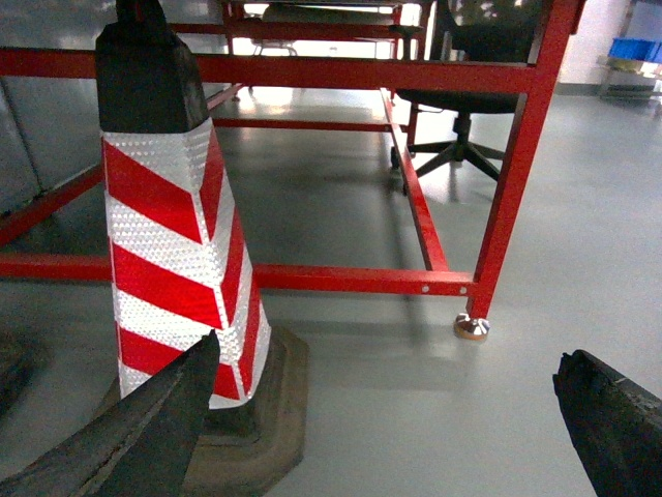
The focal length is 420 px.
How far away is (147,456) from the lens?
7.1 centimetres

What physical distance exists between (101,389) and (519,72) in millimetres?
914

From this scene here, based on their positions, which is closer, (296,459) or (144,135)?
(144,135)

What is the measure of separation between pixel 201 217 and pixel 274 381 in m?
0.373

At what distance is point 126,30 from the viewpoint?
441 mm

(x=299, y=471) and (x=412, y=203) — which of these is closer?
(x=299, y=471)

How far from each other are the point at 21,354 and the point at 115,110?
580mm

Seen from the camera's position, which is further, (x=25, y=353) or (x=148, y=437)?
(x=25, y=353)

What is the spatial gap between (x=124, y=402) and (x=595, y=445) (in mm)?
96

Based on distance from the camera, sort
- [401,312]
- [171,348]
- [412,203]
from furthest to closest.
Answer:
[412,203] > [401,312] > [171,348]

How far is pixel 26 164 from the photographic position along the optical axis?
1.250 meters

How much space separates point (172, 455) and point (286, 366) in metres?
0.748

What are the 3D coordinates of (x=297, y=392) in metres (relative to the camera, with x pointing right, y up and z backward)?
(-0.074, -0.246, -0.749)

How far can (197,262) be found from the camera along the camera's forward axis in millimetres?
529

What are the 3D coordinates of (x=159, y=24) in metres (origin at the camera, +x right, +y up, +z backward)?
(-0.191, 0.248, -0.439)

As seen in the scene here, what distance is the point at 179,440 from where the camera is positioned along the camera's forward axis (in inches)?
3.25

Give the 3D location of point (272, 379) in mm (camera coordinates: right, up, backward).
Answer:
(-119, -222, -748)

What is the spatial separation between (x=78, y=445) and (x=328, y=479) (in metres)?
0.662

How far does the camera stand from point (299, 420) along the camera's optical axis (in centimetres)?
70.1

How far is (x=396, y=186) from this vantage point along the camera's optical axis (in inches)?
66.24

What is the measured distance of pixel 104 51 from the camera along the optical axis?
1.438 feet

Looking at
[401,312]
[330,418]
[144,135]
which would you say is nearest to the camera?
[144,135]

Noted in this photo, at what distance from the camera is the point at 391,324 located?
0.964 meters
